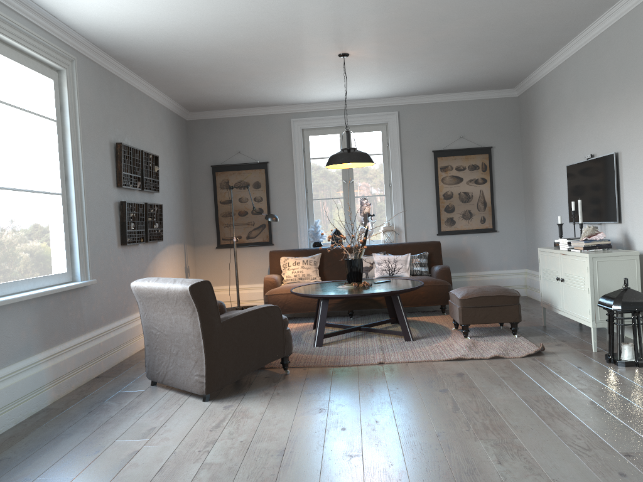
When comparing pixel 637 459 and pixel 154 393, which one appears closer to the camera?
pixel 637 459

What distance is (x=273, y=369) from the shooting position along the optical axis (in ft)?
14.3

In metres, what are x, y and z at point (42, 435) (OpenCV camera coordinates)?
(-1.59, 1.13, 3.17)

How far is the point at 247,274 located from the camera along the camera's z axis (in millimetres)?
7616

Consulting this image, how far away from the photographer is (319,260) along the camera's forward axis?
22.5 feet

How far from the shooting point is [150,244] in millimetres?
5959

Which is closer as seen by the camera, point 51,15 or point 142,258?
point 51,15

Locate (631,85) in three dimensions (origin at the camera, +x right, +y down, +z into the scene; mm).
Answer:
(2494, -1222, 4482)

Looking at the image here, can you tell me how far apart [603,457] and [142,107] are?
5276 mm

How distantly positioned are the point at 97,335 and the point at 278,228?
3.40 m

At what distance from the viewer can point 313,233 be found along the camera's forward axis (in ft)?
24.6

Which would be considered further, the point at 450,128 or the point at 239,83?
the point at 450,128

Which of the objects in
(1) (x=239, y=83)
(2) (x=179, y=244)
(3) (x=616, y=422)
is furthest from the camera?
(2) (x=179, y=244)

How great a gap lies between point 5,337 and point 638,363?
412 cm

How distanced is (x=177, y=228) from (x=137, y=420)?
12.6 feet

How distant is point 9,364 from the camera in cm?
343

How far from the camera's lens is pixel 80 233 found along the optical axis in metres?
4.40

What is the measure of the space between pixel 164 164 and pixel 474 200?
3985mm

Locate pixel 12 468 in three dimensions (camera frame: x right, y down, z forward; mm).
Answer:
(-1517, 1134, 2731)

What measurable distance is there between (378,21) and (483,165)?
11.1 ft

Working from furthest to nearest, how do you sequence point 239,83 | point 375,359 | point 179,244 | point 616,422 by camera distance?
point 179,244 > point 239,83 > point 375,359 > point 616,422

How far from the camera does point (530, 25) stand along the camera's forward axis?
4874 mm

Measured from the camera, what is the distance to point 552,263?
5.04 m
